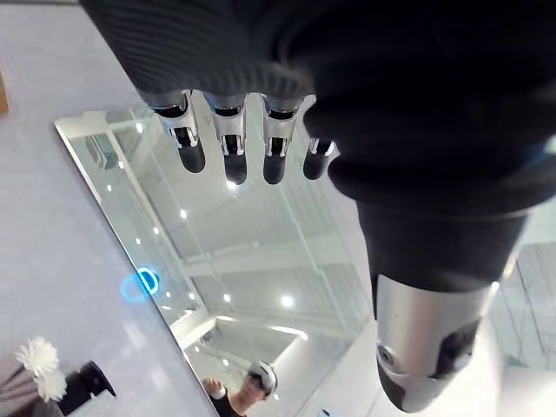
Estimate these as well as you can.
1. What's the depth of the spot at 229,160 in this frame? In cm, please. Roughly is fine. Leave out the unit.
18
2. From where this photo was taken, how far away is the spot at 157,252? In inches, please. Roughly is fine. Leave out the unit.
19
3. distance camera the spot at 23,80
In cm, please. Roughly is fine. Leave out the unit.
41
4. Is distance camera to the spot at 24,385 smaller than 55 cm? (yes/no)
yes
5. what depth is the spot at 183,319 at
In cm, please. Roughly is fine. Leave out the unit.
48
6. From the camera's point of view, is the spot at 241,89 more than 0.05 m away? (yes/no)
yes
